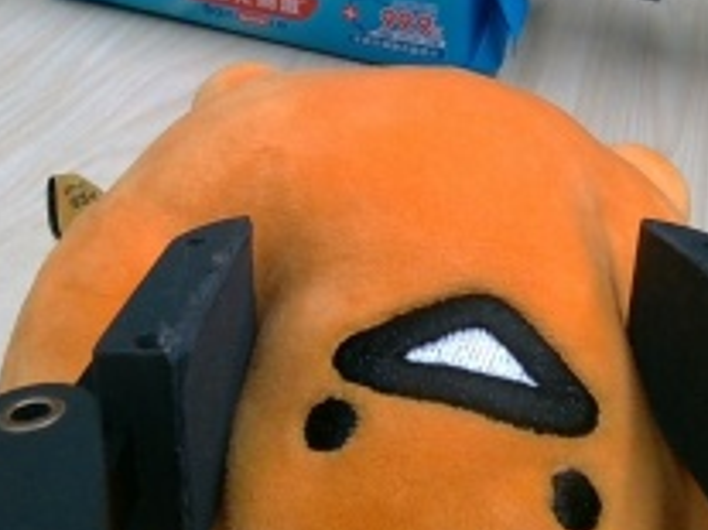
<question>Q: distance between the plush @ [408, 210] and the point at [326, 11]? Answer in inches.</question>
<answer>9 inches</answer>
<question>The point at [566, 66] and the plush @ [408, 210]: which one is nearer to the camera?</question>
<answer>the plush @ [408, 210]</answer>
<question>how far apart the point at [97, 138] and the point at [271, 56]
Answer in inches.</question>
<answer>3 inches</answer>
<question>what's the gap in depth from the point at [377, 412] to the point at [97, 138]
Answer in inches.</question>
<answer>7 inches</answer>
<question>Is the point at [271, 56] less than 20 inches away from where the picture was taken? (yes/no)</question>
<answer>yes</answer>
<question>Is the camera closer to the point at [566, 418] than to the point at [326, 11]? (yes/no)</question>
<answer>yes</answer>
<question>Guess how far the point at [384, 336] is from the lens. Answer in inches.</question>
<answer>3 inches</answer>
